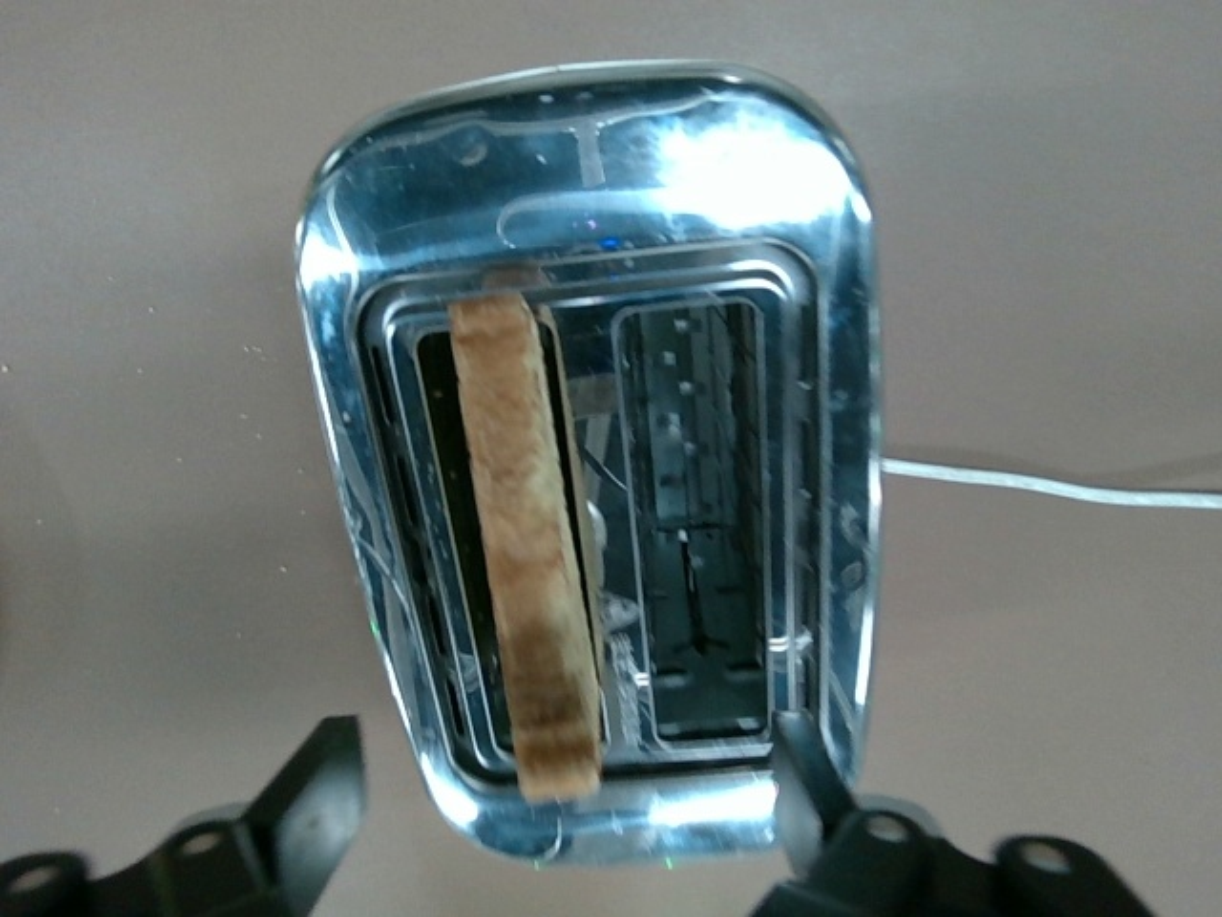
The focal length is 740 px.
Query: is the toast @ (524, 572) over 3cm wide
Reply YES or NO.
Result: NO
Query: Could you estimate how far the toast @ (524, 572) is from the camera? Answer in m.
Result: 0.169m
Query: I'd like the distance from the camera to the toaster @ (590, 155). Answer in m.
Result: 0.173m
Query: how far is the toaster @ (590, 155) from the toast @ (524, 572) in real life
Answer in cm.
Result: 9.8cm
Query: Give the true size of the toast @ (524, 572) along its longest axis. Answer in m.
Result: 0.122m
